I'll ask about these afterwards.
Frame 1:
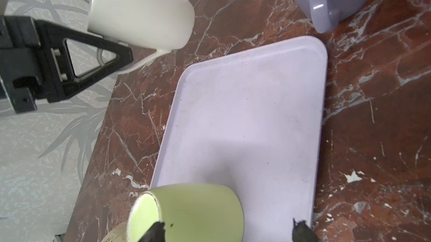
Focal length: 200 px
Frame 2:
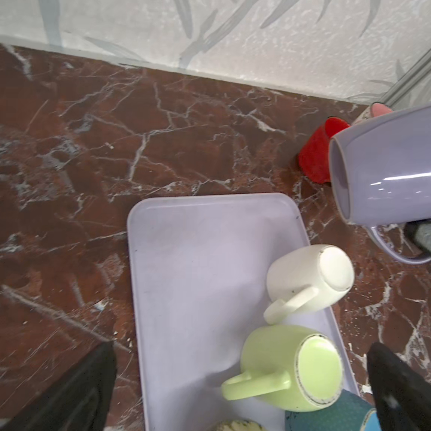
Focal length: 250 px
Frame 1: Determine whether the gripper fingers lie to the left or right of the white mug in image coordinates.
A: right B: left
A
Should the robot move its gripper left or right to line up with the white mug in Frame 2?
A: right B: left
A
